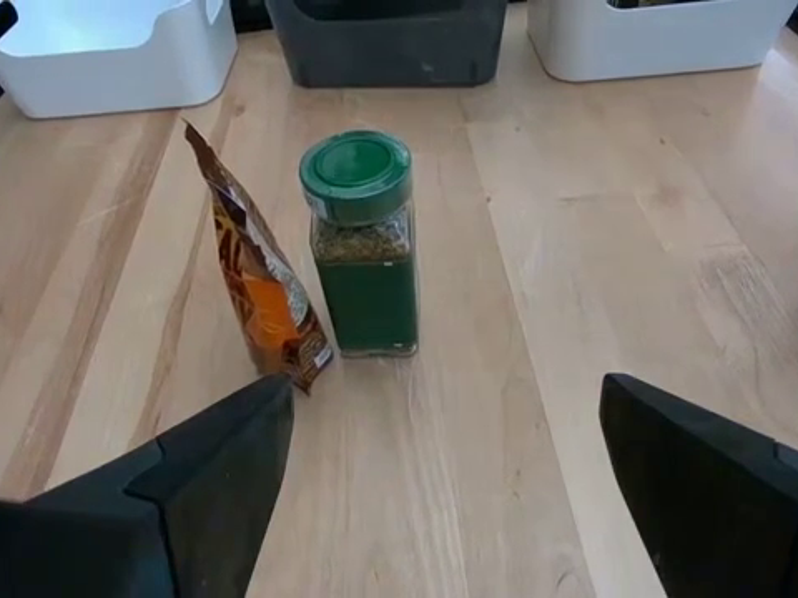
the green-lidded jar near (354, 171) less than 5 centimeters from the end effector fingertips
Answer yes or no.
No.
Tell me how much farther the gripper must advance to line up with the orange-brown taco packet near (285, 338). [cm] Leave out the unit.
12.3
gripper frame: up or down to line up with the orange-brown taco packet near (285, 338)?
down
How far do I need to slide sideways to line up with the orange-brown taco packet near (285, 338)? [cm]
left by 6.0
